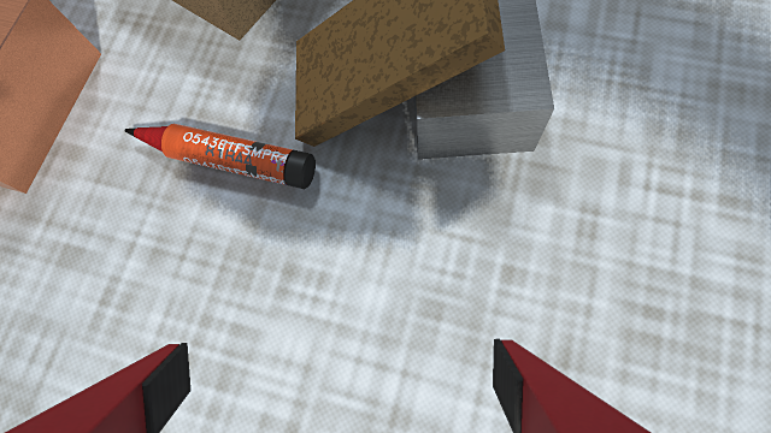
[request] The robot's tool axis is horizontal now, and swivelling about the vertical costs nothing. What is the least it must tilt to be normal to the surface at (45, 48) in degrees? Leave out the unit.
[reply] 0
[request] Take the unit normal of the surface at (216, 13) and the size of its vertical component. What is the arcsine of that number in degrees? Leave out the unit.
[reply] 0
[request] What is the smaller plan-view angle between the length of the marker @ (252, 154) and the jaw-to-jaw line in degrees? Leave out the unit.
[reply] 16
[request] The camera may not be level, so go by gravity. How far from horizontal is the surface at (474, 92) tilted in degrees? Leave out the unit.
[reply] 0
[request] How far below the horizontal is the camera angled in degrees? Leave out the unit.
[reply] 71
